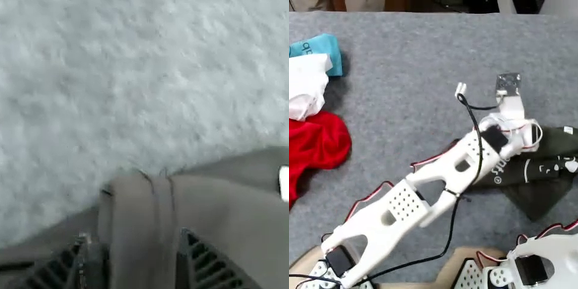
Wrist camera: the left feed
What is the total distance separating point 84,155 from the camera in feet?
0.54

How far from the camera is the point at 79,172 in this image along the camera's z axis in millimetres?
161

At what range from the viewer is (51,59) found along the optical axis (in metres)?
0.17

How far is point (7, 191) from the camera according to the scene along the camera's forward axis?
0.488 feet

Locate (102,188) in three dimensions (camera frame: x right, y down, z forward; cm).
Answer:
(-1.4, 1.5, 15.3)

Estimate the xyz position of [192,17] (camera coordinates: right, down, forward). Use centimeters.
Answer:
(2.1, -5.5, 20.6)

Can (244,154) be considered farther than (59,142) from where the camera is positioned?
Yes

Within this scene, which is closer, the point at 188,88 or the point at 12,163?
the point at 12,163

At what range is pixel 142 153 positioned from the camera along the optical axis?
175 millimetres

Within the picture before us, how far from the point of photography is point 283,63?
226 mm

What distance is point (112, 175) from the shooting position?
0.548 ft

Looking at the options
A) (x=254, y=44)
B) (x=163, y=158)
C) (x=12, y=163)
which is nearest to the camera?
(x=12, y=163)

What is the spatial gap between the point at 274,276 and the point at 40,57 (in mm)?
117

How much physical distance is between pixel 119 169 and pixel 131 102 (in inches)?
1.09

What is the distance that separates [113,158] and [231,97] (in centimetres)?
6.6

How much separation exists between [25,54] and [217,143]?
8.4 centimetres

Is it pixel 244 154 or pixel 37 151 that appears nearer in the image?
pixel 37 151

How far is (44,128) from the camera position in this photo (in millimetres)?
160

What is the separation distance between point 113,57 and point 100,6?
0.85 inches

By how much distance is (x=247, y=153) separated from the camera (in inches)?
7.81

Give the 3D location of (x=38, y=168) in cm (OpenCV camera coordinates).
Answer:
(-3.6, 0.8, 15.5)

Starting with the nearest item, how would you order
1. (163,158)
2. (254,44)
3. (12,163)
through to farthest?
(12,163)
(163,158)
(254,44)
